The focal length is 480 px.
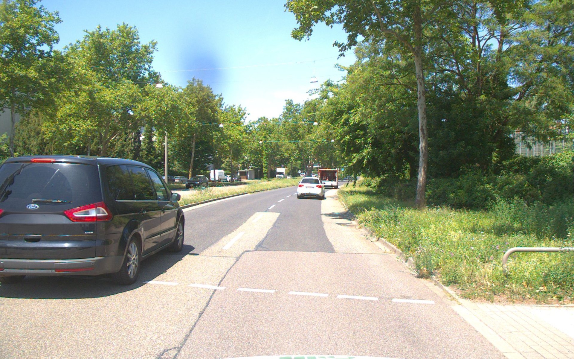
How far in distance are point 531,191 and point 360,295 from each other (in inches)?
508

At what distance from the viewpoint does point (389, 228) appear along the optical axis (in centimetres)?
1103

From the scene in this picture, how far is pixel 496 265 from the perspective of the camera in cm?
649

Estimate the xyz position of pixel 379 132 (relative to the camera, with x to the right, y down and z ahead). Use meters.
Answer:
(5.04, -2.44, 27.69)

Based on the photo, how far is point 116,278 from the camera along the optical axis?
586 centimetres

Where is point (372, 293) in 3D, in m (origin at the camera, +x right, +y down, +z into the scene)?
(1.01, 1.40, 6.07)

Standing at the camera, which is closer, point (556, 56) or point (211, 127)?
point (556, 56)

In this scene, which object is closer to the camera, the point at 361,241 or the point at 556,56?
the point at 361,241

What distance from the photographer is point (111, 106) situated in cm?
4582

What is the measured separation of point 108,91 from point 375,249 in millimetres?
37121

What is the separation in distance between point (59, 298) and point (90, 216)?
39.0 inches

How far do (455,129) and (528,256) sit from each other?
15.3 m

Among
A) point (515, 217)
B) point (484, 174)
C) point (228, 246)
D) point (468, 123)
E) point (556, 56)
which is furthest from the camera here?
point (556, 56)

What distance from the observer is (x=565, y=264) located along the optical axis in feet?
19.6

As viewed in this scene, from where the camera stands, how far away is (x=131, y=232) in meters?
6.61

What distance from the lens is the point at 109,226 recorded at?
18.9 ft

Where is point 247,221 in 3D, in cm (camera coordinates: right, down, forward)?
(-140, 135, 1515)

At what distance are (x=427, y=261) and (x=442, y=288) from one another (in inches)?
31.7

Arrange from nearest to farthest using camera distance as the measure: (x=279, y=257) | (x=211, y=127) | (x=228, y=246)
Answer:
(x=279, y=257), (x=228, y=246), (x=211, y=127)

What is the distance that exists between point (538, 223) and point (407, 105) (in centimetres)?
1593

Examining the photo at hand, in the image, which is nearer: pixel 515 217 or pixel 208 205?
pixel 515 217

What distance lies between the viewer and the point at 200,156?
70.2m

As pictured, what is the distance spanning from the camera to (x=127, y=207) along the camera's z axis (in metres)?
6.21
